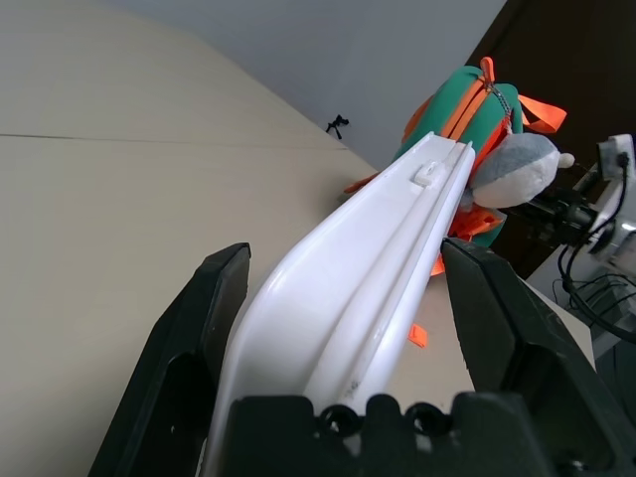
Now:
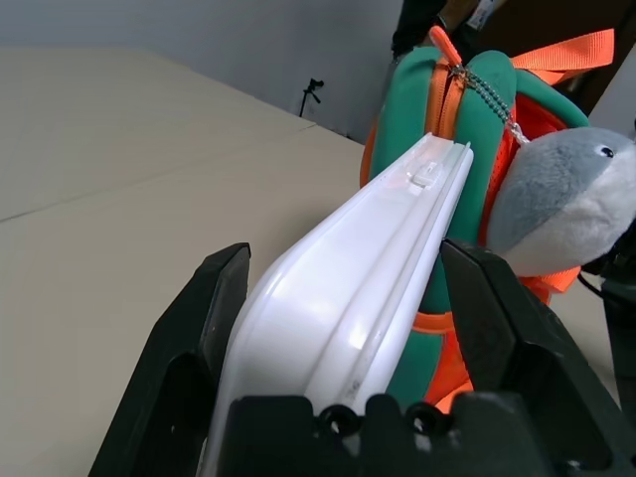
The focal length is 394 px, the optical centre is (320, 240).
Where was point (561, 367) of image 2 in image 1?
on the gripper
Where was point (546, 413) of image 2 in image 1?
on the gripper
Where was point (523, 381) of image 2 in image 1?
on the gripper
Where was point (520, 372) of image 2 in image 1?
on the gripper
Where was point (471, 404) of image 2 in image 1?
on the gripper
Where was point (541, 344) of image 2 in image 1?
on the gripper
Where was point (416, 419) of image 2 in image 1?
on the gripper
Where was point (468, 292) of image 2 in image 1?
on the gripper
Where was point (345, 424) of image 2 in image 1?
on the gripper
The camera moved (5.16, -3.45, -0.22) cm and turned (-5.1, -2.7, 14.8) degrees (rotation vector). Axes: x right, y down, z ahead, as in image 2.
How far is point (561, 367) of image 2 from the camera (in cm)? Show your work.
Same point in image 1: it moves with the camera, so can't triangulate
Estimated depth ≈ 7.2 cm
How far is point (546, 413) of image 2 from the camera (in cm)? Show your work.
Same point in image 1: it moves with the camera, so can't triangulate
Estimated depth ≈ 7.5 cm
